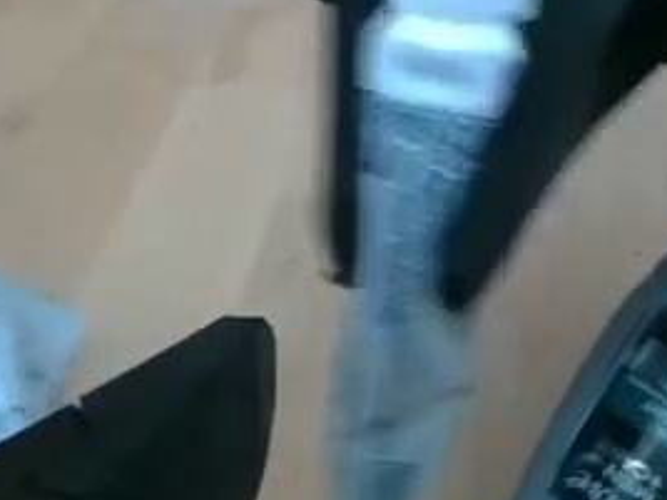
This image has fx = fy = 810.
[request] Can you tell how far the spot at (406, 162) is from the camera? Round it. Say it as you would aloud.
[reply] three inches
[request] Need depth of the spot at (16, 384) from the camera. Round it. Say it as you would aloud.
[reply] seven inches
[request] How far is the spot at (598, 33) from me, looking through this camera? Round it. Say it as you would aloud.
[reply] three inches
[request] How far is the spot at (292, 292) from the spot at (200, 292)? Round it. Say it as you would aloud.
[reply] one inch
